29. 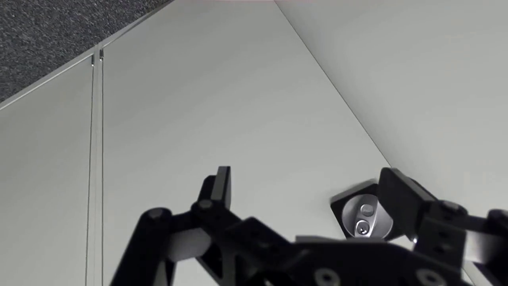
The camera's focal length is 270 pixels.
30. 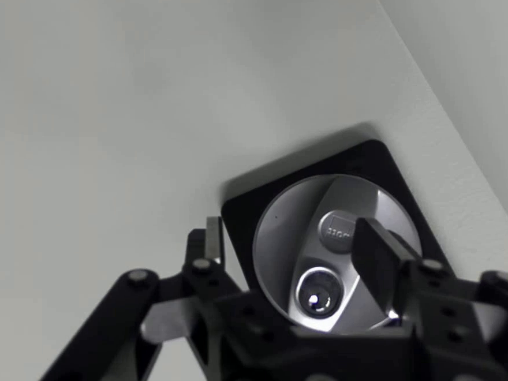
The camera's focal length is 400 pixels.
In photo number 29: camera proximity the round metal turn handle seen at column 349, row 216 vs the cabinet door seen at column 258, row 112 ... The round metal turn handle.
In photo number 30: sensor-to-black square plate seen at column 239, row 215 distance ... 8.1 inches.
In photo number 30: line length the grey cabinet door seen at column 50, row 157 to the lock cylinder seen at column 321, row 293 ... 6.8 inches.
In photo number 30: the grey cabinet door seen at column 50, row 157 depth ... 9.0 inches.
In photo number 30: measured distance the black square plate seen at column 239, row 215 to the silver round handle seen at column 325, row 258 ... 2.0 inches.
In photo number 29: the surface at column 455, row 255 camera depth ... 3.2 inches.
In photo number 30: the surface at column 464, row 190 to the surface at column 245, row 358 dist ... 6.2 inches.
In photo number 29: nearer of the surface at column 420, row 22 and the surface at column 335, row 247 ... The surface at column 335, row 247.
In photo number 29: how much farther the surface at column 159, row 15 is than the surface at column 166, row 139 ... 12.1 inches.
